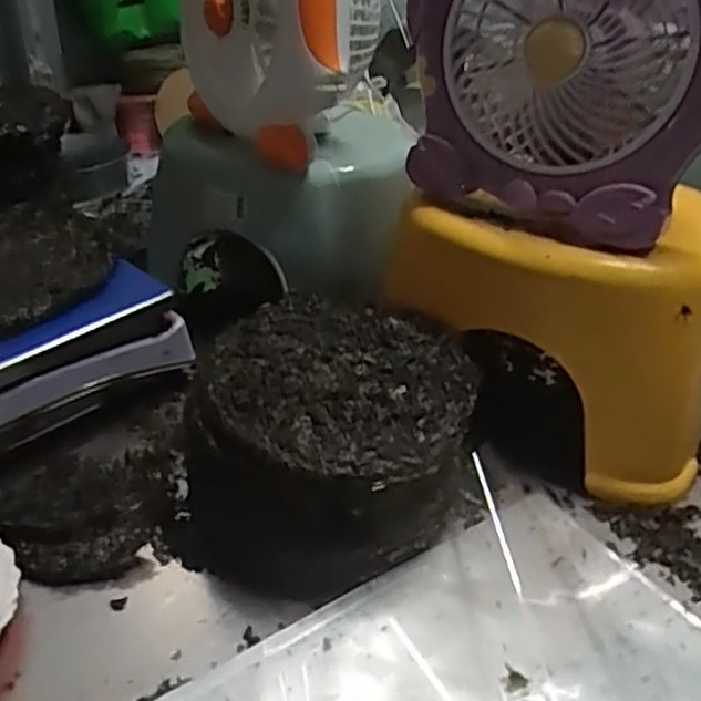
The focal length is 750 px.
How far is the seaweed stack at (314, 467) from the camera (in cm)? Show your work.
Opposite edges: (310, 297), (310, 601)
Actual size ≈ 23.3 cm
Apparent size = 601 − 297 = 304 px
Distance from the camera = focal length × actual size / apparent size = 750 × 23.3 / 304 = 57.5 cm
